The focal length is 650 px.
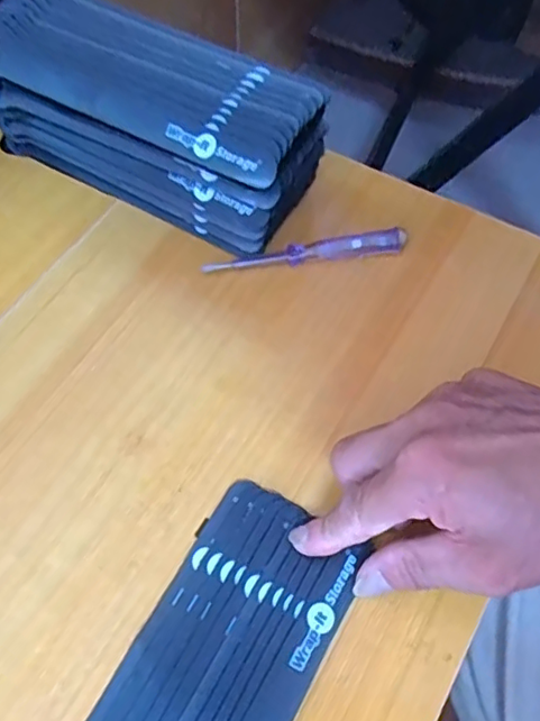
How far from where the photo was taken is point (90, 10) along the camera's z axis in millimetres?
390

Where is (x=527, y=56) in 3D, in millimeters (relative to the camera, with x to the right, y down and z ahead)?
(468, -553, 1218)

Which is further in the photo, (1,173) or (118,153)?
(1,173)

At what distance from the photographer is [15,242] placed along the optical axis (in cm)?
40.0

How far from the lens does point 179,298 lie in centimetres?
37.8

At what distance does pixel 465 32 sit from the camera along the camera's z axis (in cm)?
119.5

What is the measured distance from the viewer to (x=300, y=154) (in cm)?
35.7

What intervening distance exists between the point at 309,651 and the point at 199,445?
0.11 metres

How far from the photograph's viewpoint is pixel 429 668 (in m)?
0.28

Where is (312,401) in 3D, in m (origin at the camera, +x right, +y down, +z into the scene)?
(0.023, 0.022, 0.345)

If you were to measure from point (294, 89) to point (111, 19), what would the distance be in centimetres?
12.3

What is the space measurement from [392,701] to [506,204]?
1113 millimetres

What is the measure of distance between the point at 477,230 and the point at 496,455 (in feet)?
0.68

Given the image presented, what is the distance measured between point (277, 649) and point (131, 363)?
0.17 metres

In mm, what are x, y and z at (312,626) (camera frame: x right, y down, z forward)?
(19, 118, 283)

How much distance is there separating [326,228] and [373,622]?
0.25m

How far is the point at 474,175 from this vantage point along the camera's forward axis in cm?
120.9

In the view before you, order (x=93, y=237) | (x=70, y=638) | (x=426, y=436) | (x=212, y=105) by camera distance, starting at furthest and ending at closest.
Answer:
(x=93, y=237) > (x=212, y=105) > (x=70, y=638) > (x=426, y=436)

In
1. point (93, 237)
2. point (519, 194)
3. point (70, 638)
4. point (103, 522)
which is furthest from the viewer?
point (519, 194)

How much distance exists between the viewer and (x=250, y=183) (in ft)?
1.13

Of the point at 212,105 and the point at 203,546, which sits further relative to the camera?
the point at 212,105

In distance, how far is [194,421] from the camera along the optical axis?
339 millimetres

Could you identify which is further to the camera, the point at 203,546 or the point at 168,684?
the point at 203,546
